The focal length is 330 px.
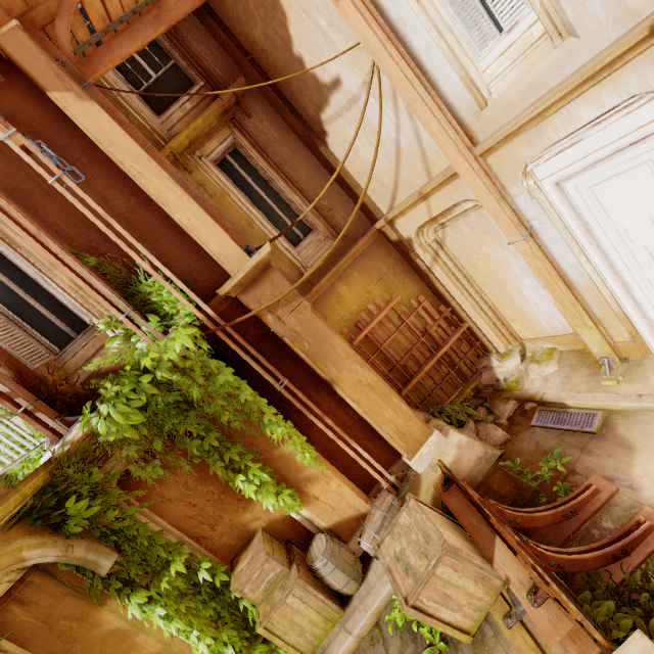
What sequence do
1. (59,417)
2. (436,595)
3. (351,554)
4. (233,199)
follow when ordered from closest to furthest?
(436,595), (59,417), (351,554), (233,199)

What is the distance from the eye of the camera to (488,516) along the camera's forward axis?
386 cm

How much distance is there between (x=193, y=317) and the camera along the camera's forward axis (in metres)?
4.59

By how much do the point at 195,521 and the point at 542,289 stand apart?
284 inches

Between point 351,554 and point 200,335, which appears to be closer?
point 200,335

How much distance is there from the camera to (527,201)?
4898 millimetres

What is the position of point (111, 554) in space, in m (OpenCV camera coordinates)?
(-2.76, 2.92, 4.20)

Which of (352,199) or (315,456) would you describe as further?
(352,199)

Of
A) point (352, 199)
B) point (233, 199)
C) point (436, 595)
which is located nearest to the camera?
point (436, 595)

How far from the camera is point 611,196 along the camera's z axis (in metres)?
4.43

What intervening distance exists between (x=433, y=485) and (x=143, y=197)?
5953 mm

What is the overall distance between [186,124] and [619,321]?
859 cm

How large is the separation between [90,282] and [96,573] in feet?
12.4

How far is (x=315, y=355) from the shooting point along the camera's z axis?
5.01m

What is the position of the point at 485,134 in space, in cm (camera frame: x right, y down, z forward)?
(231, -280, 476)

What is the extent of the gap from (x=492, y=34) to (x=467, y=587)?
6593mm

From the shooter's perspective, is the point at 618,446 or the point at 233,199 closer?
the point at 618,446

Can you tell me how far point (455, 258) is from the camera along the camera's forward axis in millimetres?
6859

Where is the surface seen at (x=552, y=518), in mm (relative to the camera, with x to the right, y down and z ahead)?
(3200, 2721, 4645)

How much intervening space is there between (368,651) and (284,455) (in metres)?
2.68

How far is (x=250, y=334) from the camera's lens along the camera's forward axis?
506 cm

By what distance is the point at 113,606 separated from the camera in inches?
184

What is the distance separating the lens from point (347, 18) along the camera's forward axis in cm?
425
